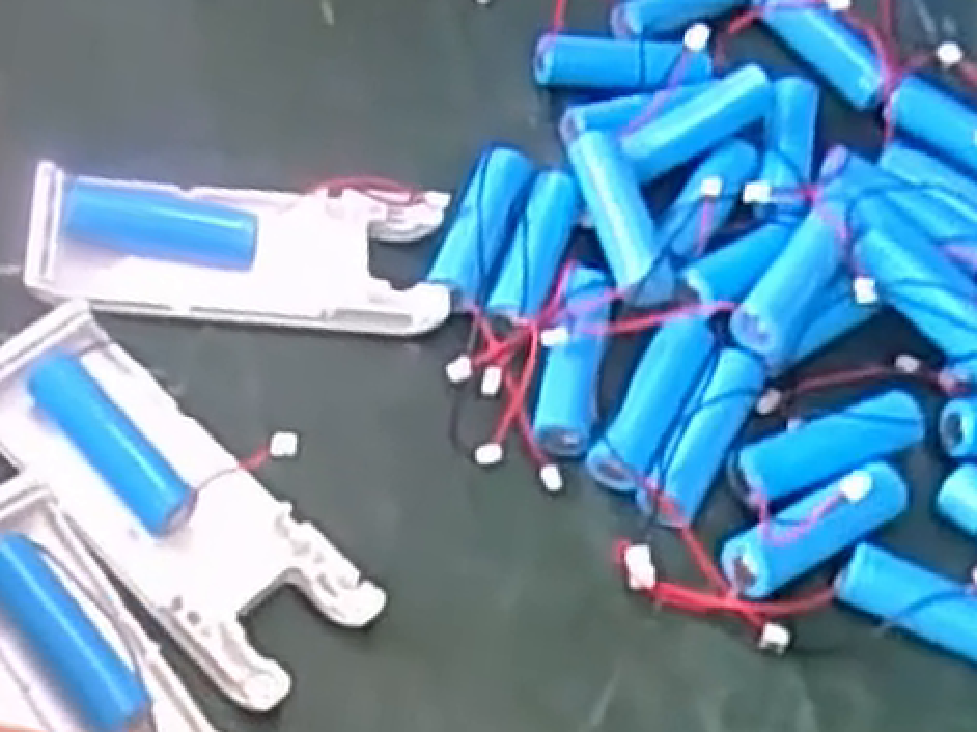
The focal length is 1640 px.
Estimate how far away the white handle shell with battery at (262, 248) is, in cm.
42.1
